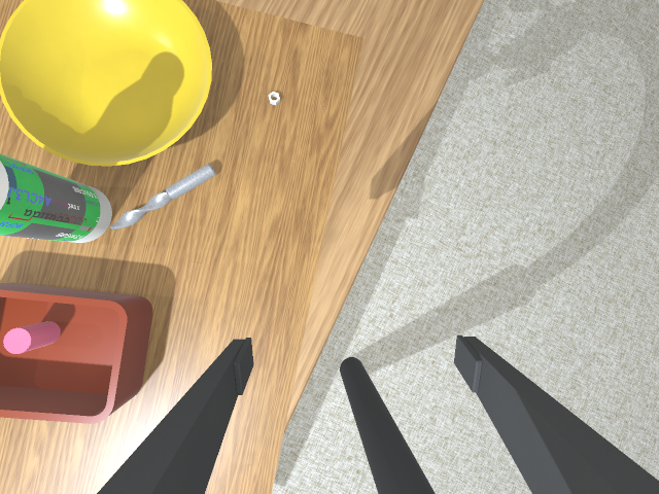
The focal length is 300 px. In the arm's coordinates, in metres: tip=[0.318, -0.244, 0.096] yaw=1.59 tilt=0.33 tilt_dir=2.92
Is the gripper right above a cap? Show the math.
Cap: at (31, 337)
Spot straight below the gripper: (328, 305)
Error right in the picture ≈ -0.230 m
Error up in the picture ≈ -0.014 m
Picture right, in the arm's axes = (cos(yaw), sin(yaw)) = (cos(1.59), sin(1.59)) = (-0.019, 1.000)
Picture up, in the arm's axes = (-sin(yaw), cos(yaw)) = (-1.000, -0.019)
Move = error right × picture right + error up × picture up = -0.230 × (-0.019, 1.000) + (-0.014) × (-1.000, -0.019) = (0.018, -0.230) m
New position = tip + move = (0.318, -0.244) + (0.018, -0.230) = (0.336, -0.474) m
Distance to move = √(0.018² + (-0.230)²) = 0.231 m
Lined up (within 0.02 m)? 0.231 ≥ 0.02, so no
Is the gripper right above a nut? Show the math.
Nut: at (274, 95)
Spot straight below the gripper: (328, 305)
Error right in the picture ≈ -0.049 m
Error up in the picture ≈ 0.198 m
Picture right, in the arm's axes = (cos(yaw), sin(yaw)) = (cos(1.59), sin(1.59)) = (-0.019, 1.000)
Picture up, in the arm's axes = (-sin(yaw), cos(yaw)) = (-1.000, -0.019)
Move = error right × picture right + error up × picture up = -0.049 × (-0.019, 1.000) + 0.198 × (-1.000, -0.019) = (-0.197, -0.053) m
New position = tip + move = (0.318, -0.244) + (-0.197, -0.053) = (0.121, -0.297) m
Distance to move = √((-0.197)² + (-0.053)²) = 0.204 m
Lined up (within 0.02 m)? 0.204 ≥ 0.02, so no
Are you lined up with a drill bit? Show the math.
Drill bit: at (166, 196)
Spot straight below the gripper: (328, 305)
Error right in the picture ≈ -0.142 m
Error up in the picture ≈ 0.100 m
Picture right, in the arm's axes = (cos(yaw), sin(yaw)) = (cos(1.59), sin(1.59)) = (-0.019, 1.000)
Picture up, in the arm's axes = (-sin(yaw), cos(yaw)) = (-1.000, -0.019)
Move = error right × picture right + error up × picture up = -0.142 × (-0.019, 1.000) + 0.100 × (-1.000, -0.019) = (-0.097, -0.144) m
New position = tip + move = (0.318, -0.244) + (-0.097, -0.144) = (0.221, -0.388) m
Distance to move = √((-0.097)² + (-0.144)²) = 0.174 m
Lined up (within 0.02 m)? 0.174 ≥ 0.02, so no
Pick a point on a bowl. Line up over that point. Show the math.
Bowl: at (104, 76)
Spot straight below the gripper: (328, 305)
Error right in the picture ≈ -0.200 m
Error up in the picture ≈ 0.210 m
Picture right, in the arm's axes = (cos(yaw), sin(yaw)) = (cos(1.59), sin(1.59)) = (-0.019, 1.000)
Picture up, in the arm's axes = (-sin(yaw), cos(yaw)) = (-1.000, -0.019)
Move = error right × picture right + error up × picture up = -0.200 × (-0.019, 1.000) + 0.210 × (-1.000, -0.019) = (-0.206, -0.204) m
New position = tip + move = (0.318, -0.244) + (-0.206, -0.204) = (0.112, -0.448) m
Distance to move = √((-0.206)² + (-0.204)²) = 0.290 m
Lined up before the move (within 0.02 m)? 0.290 ≥ 0.02, so no
